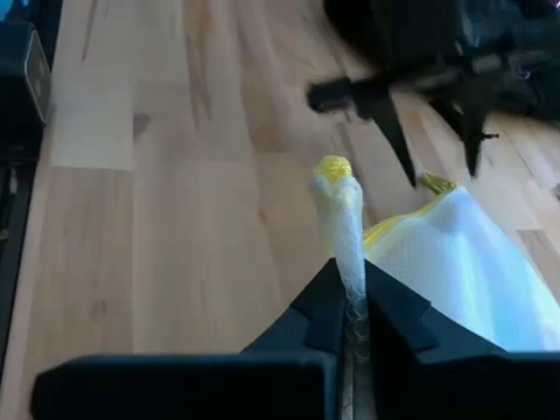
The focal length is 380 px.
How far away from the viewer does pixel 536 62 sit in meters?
0.249

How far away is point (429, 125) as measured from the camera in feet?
1.376

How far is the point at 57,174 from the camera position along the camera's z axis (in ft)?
0.810

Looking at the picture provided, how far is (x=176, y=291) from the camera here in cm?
22.8

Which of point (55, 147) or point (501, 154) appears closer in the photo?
point (55, 147)

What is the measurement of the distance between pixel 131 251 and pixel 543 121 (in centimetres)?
58.4

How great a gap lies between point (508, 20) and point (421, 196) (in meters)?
0.156

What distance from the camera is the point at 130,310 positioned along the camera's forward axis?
0.705ft

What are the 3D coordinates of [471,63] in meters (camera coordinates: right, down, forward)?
(0.134, -0.102, 0.251)

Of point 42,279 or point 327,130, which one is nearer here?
point 42,279

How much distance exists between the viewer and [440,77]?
0.271m

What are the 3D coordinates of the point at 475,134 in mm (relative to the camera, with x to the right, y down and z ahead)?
(152, -58, 280)

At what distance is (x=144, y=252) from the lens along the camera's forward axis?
0.236 metres

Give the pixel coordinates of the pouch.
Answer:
(343,222)

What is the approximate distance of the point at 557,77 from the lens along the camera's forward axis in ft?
1.637

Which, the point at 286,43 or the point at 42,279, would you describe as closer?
the point at 42,279

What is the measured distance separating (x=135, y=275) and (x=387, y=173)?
0.233 meters

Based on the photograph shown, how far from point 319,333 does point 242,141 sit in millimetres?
263
